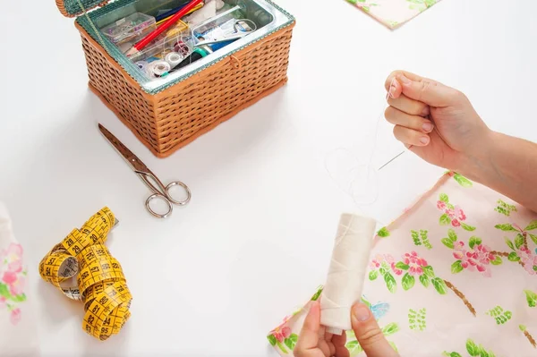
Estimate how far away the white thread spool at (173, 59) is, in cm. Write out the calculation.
Edge pixels: (169, 65), (182, 55)
Physical size across the view ≈ 2.6 cm
Size in pixels = √((182 - 169)² + (65 - 55)²) = 16 px
Focal length ≈ 510 px
Distance = focal length × physical size / size in pixels = 510 × 2.6 / 16 = 82.9 cm
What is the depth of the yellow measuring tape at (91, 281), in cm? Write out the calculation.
Edge pixels: (56, 244), (122, 327)
Physical size across the view ≈ 13.4 cm
Size in pixels = √((122 - 56)² + (327 - 244)²) = 106 px
Distance = focal length × physical size / size in pixels = 510 × 13.4 / 106 = 64.5 cm
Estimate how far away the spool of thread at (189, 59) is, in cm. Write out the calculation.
Edge pixels: (170, 71), (209, 51)
Physical size across the view ≈ 7.0 cm
Size in pixels = √((209 - 170)² + (71 - 51)²) = 44 px
Distance = focal length × physical size / size in pixels = 510 × 7.0 / 44 = 81.1 cm
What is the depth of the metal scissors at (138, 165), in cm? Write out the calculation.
Edge pixels: (97, 127), (191, 194)
Physical size across the view ≈ 17.4 cm
Size in pixels = √((191 - 97)² + (194 - 127)²) = 115 px
Distance = focal length × physical size / size in pixels = 510 × 17.4 / 115 = 77.2 cm
